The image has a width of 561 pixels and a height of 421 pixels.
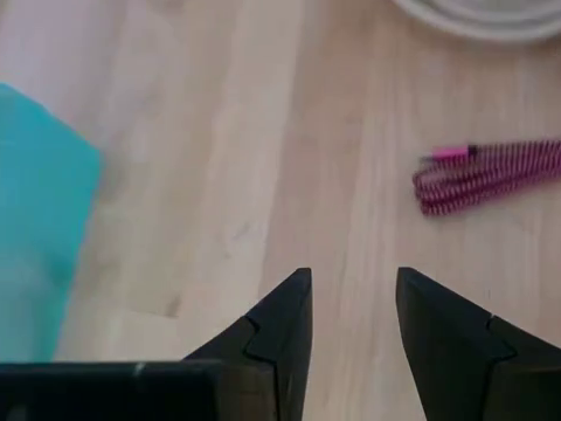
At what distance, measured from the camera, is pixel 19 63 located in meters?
0.327

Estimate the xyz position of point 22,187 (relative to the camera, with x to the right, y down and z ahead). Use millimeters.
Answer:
(-139, -12, 218)

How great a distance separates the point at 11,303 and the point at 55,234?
1.73 inches

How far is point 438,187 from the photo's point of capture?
18.2 centimetres

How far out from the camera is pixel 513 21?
199 mm

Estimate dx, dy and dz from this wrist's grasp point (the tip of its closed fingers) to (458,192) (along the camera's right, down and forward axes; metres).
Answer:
(0.067, -0.029, 0.070)

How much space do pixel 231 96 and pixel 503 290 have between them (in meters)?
0.194

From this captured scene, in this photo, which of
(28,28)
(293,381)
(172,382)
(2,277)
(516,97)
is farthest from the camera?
(28,28)

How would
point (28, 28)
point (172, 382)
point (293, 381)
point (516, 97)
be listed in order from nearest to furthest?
point (172, 382), point (293, 381), point (516, 97), point (28, 28)

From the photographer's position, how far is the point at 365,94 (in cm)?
21.9

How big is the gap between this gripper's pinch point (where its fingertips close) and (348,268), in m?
0.093

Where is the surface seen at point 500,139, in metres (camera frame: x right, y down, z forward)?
(0.115, -0.037, 0.187)

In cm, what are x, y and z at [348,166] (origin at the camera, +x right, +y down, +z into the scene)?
(3.9, -2.5, 21.2)

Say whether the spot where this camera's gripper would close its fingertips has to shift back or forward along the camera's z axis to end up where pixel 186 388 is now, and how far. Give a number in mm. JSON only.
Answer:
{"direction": "back", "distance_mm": 71}

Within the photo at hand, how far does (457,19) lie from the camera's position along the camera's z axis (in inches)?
8.28

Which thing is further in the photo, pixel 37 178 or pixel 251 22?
pixel 251 22

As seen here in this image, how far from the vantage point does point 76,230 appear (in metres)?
0.257

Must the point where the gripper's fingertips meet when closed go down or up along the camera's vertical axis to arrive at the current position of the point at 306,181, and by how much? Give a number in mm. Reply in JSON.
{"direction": "up", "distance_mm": 37}

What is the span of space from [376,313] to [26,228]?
0.647 ft

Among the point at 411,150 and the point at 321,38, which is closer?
the point at 411,150

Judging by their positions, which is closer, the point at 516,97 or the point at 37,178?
the point at 516,97

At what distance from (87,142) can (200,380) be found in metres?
0.285

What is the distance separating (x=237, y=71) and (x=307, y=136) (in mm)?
70

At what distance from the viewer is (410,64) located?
21.3 centimetres

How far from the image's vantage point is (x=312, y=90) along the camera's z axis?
23.1cm

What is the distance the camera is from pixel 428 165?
19.2cm

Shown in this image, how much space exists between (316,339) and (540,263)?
11.7 cm
